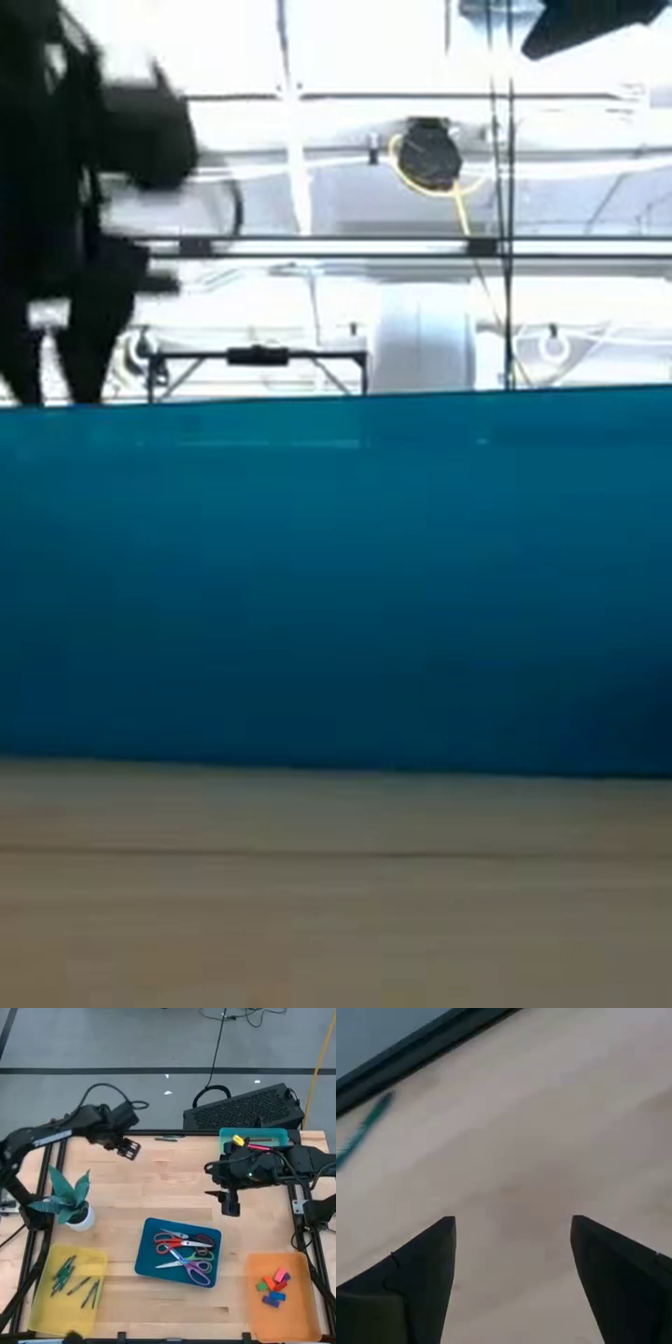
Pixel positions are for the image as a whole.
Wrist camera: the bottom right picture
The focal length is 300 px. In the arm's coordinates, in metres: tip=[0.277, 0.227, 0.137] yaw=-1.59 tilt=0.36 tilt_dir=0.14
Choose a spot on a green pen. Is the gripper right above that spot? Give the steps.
Green pen: pixel (360, 1132)
Where the gripper would land: (511, 1202)
Error right in the picture: about -0.132 m
Error up in the picture: about 0.062 m
Picture right, in the arm's axes = (cos(yaw), sin(yaw)) = (cos(-1.59), sin(-1.59)) = (-0.019, -1.000)
Picture up, in the arm's axes = (-sin(yaw), cos(yaw)) = (1.000, -0.019)
Move = error right * picture right + error up * picture up = -0.132 * (-0.019, -1.000) + 0.062 * (1.000, -0.019) = (0.065, 0.131) m
Target = tip + move = (0.277, 0.227) + (0.065, 0.131) = (0.342, 0.358) m
Length of the move = sqrt(0.065^2 + 0.131^2) = 0.146 m
Lined up (within 0.02 m)? 0.146 >= 0.02, so no
